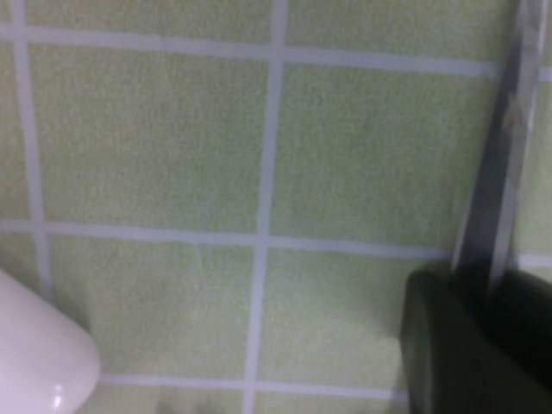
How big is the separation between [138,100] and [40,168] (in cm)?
3.2

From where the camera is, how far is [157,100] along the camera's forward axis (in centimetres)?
12.8

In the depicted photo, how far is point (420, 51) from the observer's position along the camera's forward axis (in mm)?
124

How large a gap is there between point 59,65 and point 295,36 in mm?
57

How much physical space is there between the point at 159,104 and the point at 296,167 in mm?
38

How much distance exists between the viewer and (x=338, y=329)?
0.496 feet

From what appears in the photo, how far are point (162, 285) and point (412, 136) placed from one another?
0.259 ft

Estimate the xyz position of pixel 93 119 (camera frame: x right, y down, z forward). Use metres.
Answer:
(-0.044, -0.023, 0.130)

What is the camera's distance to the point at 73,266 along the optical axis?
146 millimetres

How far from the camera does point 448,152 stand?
0.133 metres

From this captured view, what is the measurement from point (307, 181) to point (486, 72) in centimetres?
5.1

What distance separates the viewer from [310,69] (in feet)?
0.413

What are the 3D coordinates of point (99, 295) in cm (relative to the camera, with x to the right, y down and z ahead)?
(-4.8, 2.4, 14.8)

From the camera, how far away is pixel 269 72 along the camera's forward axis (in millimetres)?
126

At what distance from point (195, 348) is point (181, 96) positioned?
0.074 metres

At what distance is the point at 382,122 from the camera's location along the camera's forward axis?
130mm

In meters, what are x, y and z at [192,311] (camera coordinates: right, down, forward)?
(-0.022, 0.029, 0.150)

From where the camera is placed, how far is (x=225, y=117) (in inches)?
5.11
